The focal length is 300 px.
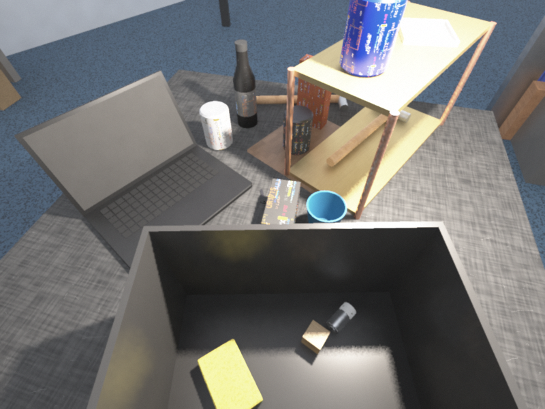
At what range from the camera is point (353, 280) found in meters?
0.52

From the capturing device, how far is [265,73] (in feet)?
7.93

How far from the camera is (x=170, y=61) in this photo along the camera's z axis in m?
2.57

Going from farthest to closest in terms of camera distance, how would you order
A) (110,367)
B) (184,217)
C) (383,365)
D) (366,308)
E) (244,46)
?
(244,46) → (184,217) → (366,308) → (383,365) → (110,367)

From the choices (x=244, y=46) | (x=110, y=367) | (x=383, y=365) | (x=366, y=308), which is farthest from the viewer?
(x=244, y=46)

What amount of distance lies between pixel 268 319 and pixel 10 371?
0.43m

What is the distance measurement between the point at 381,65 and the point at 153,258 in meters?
0.48

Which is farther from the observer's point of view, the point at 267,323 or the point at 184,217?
the point at 184,217

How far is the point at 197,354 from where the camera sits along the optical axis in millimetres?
496

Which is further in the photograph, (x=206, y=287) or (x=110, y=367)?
(x=206, y=287)

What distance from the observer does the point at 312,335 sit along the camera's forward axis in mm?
482

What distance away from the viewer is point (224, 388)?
444mm

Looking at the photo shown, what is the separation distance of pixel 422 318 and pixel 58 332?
1.990 feet

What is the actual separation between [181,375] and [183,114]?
2.398ft

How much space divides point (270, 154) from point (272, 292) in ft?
1.29

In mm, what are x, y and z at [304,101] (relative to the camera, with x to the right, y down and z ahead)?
(92, -290, 839)

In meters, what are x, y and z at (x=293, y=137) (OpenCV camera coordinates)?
(0.053, -0.171, 0.756)

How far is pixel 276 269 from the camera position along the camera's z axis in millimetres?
482

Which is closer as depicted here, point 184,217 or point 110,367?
point 110,367

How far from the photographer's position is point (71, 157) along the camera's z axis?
0.62 m

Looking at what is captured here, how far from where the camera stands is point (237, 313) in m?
0.54

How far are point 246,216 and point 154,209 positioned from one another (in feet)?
0.69

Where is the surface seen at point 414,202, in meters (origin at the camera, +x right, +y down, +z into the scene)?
(0.335, -0.004, 0.698)
